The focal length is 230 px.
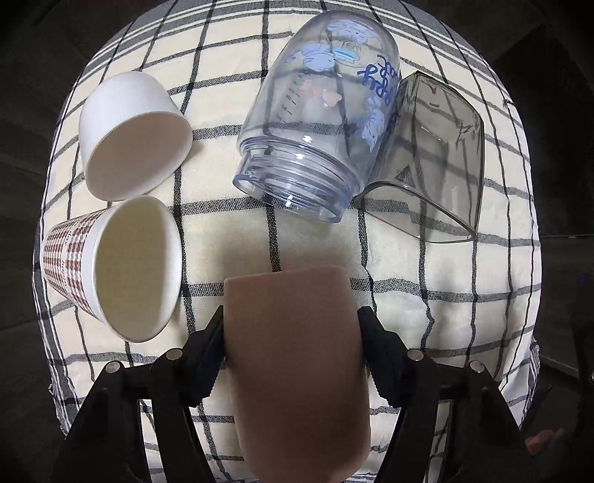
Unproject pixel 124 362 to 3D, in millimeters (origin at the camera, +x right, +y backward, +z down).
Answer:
(-137, -129, 89)

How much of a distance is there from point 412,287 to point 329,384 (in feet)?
0.32

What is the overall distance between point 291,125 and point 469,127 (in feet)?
0.35

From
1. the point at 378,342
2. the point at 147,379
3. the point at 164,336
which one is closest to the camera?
the point at 147,379

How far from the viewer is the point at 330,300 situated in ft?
0.30

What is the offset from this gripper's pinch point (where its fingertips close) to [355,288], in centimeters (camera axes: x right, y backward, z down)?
(3.8, -0.5, -1.2)

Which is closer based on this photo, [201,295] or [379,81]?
[379,81]

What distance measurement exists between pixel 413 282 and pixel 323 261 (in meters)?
0.07

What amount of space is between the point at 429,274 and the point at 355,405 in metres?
0.11

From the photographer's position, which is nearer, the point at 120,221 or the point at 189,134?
the point at 120,221

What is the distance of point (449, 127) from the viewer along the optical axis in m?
0.09

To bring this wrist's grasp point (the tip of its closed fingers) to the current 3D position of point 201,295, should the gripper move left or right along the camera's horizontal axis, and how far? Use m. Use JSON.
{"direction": "left", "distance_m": 0.058}

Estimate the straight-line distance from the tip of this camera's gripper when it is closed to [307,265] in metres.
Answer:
0.03

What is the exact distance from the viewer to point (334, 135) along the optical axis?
79 mm

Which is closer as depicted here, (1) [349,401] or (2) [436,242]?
(1) [349,401]

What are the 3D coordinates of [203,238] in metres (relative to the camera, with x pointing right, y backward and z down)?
(-0.057, -0.134, -0.009)

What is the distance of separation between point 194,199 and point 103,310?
9.0 centimetres

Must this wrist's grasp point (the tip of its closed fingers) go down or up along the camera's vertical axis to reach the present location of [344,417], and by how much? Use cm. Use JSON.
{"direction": "down", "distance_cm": 3.2}

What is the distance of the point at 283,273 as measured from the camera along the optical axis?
0.314 feet

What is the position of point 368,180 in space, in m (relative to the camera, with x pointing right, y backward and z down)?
(0.034, -0.097, -0.033)

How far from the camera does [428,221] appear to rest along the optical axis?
142 millimetres

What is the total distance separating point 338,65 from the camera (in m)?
0.07

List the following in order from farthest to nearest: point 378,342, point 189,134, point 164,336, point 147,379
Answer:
point 164,336
point 189,134
point 378,342
point 147,379

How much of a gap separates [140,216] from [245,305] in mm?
67

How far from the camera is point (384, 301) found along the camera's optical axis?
139 millimetres

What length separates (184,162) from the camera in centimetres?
13.3

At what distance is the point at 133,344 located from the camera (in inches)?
5.10
